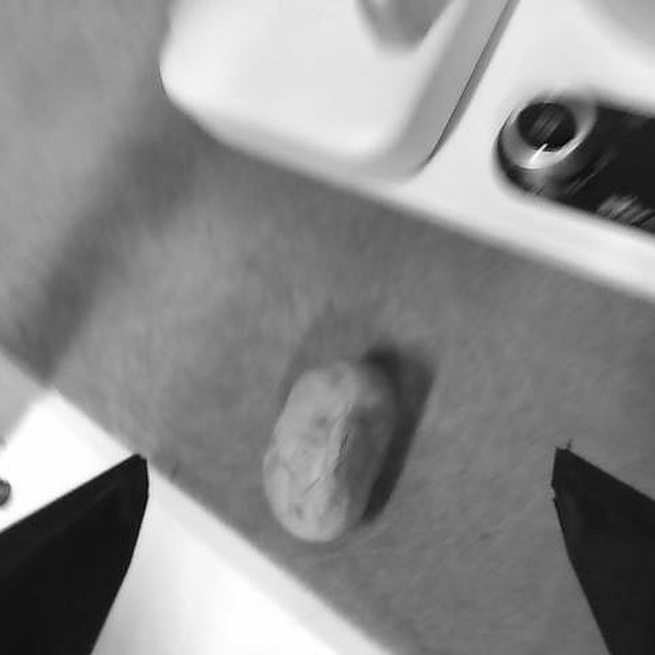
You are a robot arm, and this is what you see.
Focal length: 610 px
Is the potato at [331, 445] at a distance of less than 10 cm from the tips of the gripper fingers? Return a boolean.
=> False
